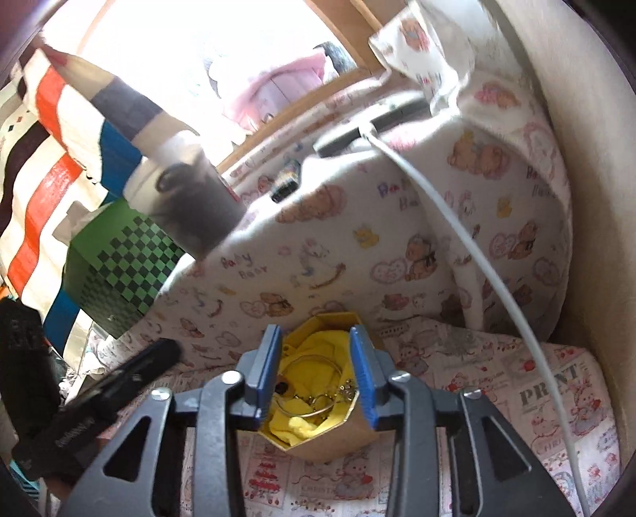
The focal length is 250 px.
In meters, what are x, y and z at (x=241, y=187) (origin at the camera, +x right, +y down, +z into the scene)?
(-0.085, -0.092, 0.257)

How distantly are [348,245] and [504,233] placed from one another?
121mm

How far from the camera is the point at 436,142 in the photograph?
0.360 ft

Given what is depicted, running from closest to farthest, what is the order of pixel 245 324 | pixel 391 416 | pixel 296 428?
pixel 391 416 → pixel 296 428 → pixel 245 324

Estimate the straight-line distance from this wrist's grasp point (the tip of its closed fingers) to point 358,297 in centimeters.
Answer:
7.4

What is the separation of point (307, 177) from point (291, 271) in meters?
0.069

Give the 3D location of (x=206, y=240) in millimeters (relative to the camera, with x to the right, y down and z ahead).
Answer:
(-99, -25, 202)

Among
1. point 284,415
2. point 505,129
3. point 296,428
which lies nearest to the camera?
point 505,129

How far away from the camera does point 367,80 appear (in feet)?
0.634

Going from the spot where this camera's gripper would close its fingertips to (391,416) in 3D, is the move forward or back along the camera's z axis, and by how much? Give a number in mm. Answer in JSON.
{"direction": "back", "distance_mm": 65}

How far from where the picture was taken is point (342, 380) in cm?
16.8

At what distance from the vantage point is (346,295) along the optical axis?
0.194 metres

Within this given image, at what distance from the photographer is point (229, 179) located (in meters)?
0.257

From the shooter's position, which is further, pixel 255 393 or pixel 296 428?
pixel 296 428

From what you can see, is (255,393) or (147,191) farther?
(147,191)

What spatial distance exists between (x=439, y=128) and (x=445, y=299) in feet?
0.462

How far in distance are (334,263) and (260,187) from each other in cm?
13.9

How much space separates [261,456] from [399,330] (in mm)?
176

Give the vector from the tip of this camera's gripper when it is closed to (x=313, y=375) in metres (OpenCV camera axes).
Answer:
(-0.004, 0.055, 0.067)

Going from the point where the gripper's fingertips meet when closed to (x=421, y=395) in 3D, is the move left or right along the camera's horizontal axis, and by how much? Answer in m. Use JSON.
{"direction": "right", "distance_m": 0.033}

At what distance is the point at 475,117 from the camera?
93 mm

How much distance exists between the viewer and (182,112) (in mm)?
511

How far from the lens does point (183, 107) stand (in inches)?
19.89

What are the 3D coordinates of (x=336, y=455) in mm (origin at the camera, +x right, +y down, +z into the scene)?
(14, 132, 134)

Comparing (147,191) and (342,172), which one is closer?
(342,172)

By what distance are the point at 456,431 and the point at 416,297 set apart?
0.141m

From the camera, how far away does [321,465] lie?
0.454 feet
